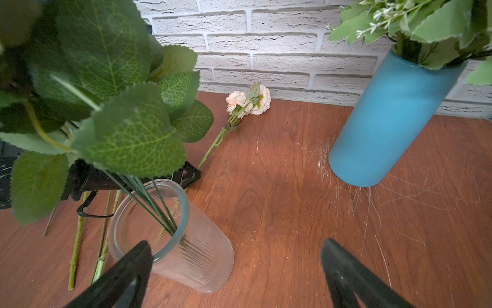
Q: To avoid crossing, the arm entering from the image's right edge should take which object, the cream-peach flower at pixel (247, 102) or the blue vase at pixel (394, 120)?
A) the cream-peach flower
B) the blue vase
A: B
Q: If the wrist camera were remounted upside down, on which side of the blue vase at pixel (394, 120) would the gripper show up in its photos, left or right?
A) right
B) left
A: A
Q: If depth is the z coordinate along the optical axis, pointing away from the lens, is the depth of the blue vase at pixel (394, 120) lower than that of the cream-peach flower at pixel (247, 102)?
A) no
B) yes
A: B
Q: Suppose we store range-from-camera for the blue vase at pixel (394, 120) and the cream-peach flower at pixel (247, 102). Which gets the maximum of the two ranges, the blue vase at pixel (394, 120) or the cream-peach flower at pixel (247, 102)?
A) the cream-peach flower
B) the blue vase
A: A
